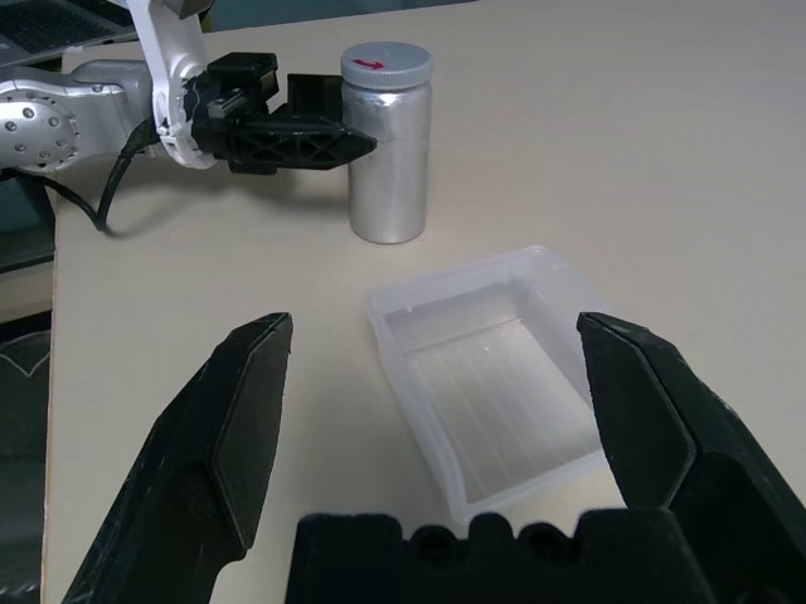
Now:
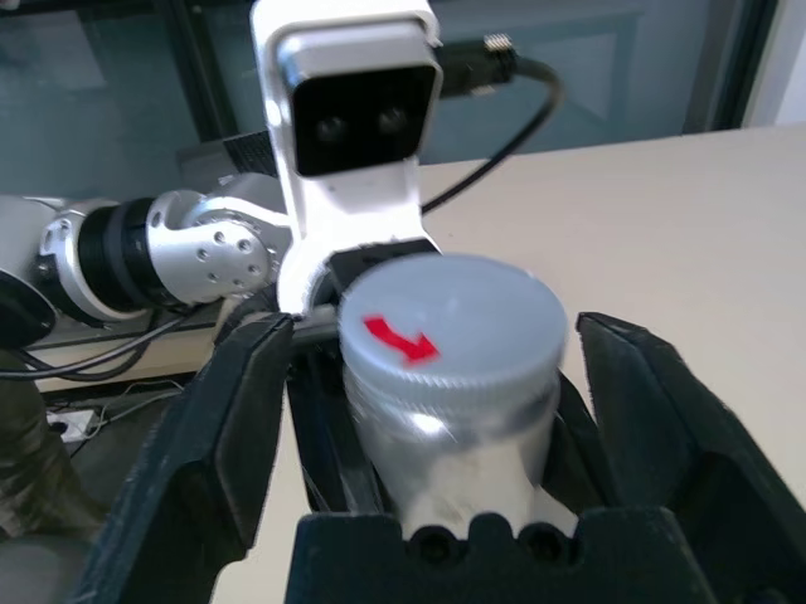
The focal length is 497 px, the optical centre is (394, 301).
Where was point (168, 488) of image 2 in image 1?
on the gripper
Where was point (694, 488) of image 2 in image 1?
on the gripper
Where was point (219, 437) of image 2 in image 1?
on the gripper
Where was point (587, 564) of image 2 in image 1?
on the gripper
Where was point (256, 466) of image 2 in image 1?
on the gripper
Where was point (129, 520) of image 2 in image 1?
on the gripper
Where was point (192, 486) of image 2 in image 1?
on the gripper
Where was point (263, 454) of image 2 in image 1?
on the gripper
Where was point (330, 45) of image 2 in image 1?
out of view
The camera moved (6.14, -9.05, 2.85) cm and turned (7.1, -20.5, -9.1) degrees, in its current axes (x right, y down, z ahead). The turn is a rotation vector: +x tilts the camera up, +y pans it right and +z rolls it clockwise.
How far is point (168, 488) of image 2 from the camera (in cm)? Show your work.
Same point in image 1: it moves with the camera, so can't triangulate
Estimated depth ≈ 7.2 cm
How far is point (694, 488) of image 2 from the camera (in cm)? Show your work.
Same point in image 1: it moves with the camera, so can't triangulate
Estimated depth ≈ 7.7 cm
